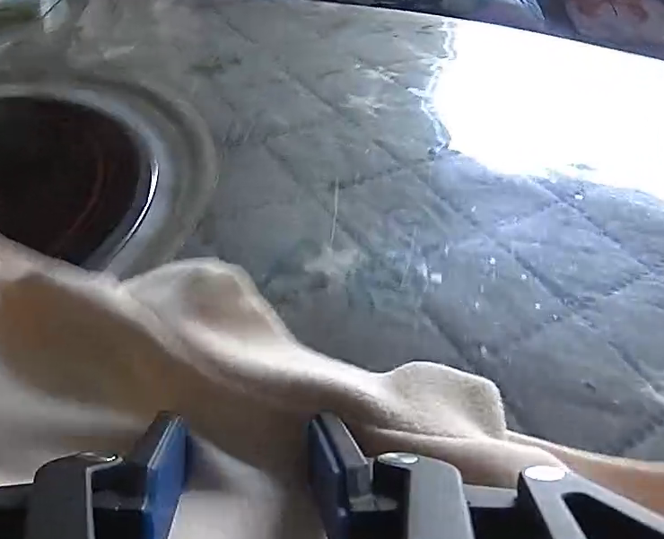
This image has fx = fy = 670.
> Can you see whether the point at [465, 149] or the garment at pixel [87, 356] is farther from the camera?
point at [465, 149]
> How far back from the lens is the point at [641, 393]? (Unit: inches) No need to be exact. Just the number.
8
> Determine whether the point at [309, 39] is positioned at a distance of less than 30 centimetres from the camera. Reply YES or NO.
NO
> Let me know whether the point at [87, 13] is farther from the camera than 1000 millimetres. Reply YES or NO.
NO
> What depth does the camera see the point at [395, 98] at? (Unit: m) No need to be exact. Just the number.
0.37
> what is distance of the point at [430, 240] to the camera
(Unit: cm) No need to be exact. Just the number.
26
